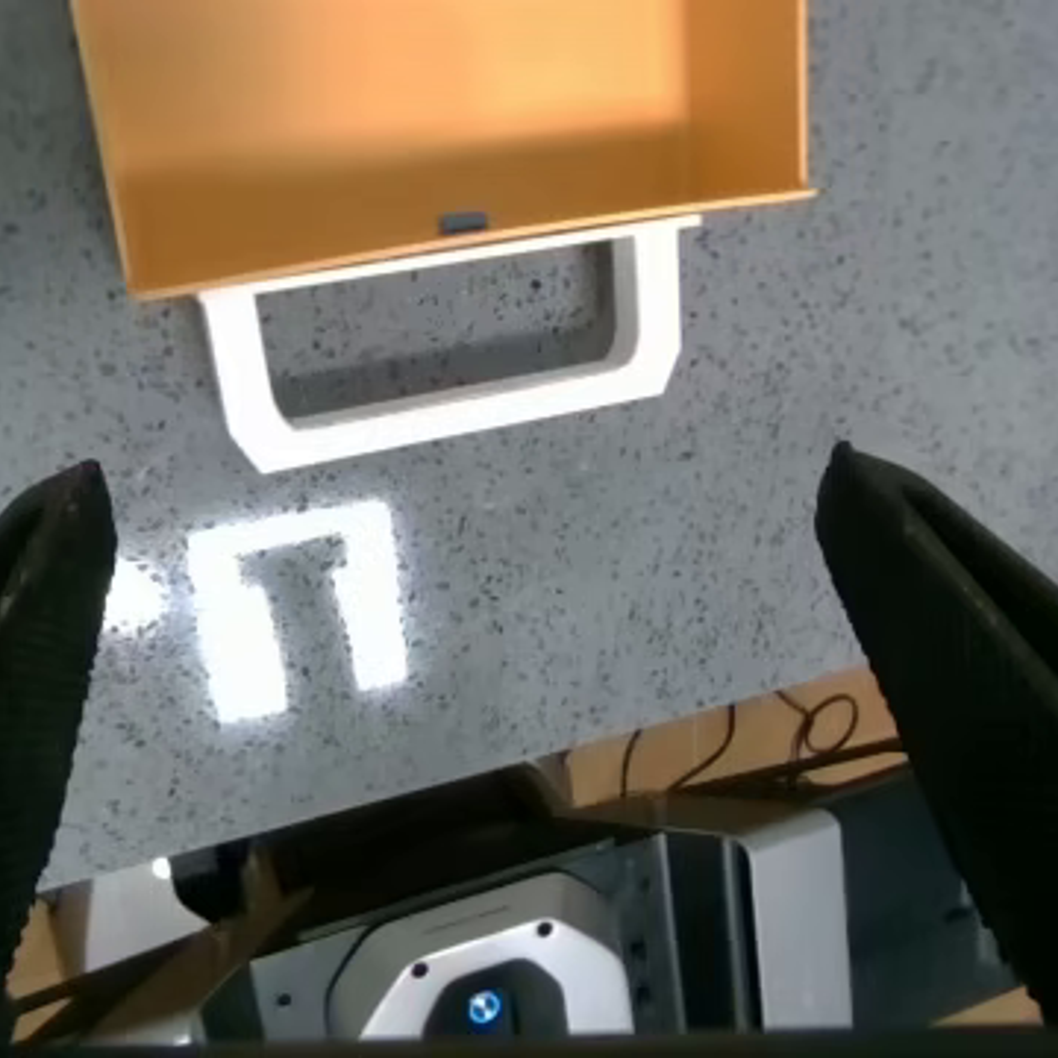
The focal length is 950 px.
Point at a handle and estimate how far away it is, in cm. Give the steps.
Location: (392, 424)
Edges: (221, 384), (678, 301)
Span in the image = sqrt((678 - 221)**2 + (384 - 301)**2) = 464 px
True span ~ 14.5 cm
Distance = focal length * true span / span in the image = 950 * 14.5 / 464 = 29.7 cm
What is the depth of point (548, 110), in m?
0.305
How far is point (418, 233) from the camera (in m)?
0.302
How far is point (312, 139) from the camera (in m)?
0.288
